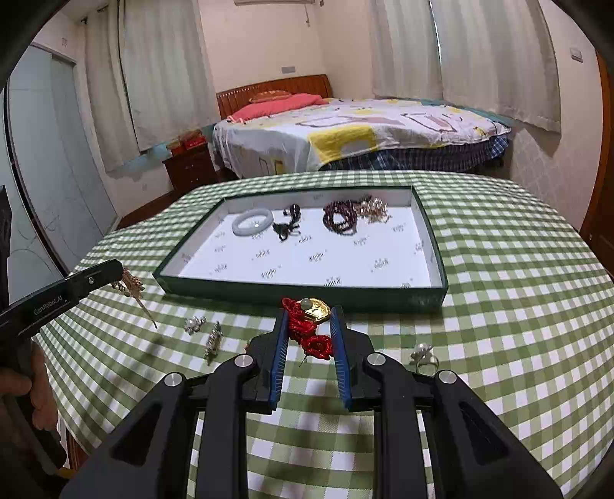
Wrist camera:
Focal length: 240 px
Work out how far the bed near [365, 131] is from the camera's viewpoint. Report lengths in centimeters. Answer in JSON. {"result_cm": 60.9}
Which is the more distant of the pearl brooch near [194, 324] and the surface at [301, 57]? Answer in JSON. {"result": "surface at [301, 57]"}
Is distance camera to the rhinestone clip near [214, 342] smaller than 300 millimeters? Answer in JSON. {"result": true}
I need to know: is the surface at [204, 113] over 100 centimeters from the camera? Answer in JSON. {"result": true}
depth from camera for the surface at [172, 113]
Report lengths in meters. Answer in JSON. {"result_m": 1.723}
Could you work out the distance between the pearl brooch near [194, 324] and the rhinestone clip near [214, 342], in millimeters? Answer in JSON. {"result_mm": 39}
